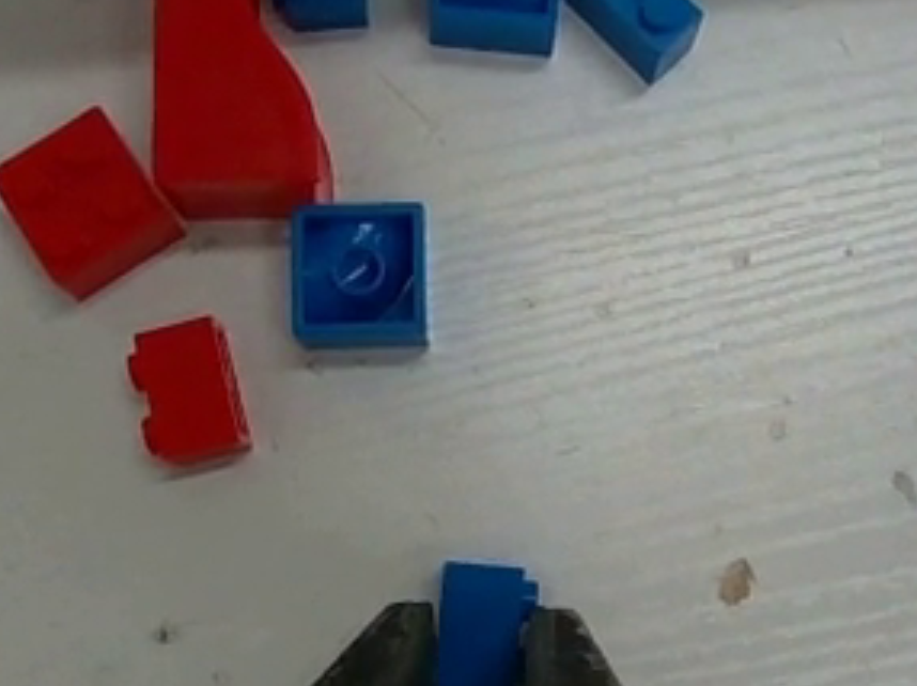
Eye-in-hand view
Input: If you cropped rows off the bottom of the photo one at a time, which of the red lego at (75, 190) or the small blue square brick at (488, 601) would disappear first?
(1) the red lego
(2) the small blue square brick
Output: (2)
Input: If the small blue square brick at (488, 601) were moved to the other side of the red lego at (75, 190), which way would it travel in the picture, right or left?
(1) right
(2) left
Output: (2)
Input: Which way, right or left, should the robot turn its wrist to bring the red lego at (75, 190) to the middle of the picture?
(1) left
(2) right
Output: (1)
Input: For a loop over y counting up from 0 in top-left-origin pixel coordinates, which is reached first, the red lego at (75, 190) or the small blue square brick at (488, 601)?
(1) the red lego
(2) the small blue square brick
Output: (1)
